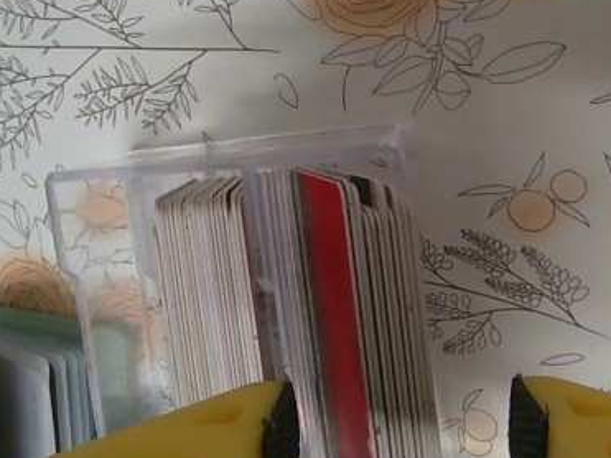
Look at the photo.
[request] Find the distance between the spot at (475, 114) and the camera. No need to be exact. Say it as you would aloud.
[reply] six inches
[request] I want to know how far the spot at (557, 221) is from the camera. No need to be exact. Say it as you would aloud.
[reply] six inches
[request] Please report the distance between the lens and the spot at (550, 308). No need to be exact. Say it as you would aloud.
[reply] six inches
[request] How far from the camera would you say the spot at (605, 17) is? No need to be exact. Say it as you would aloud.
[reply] five inches
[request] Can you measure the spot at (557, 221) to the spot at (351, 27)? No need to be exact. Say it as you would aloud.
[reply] three inches
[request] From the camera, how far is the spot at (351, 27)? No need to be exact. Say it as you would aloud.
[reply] seven inches
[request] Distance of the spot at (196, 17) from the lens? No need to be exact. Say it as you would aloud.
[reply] seven inches
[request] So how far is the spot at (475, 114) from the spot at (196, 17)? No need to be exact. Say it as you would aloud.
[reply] three inches
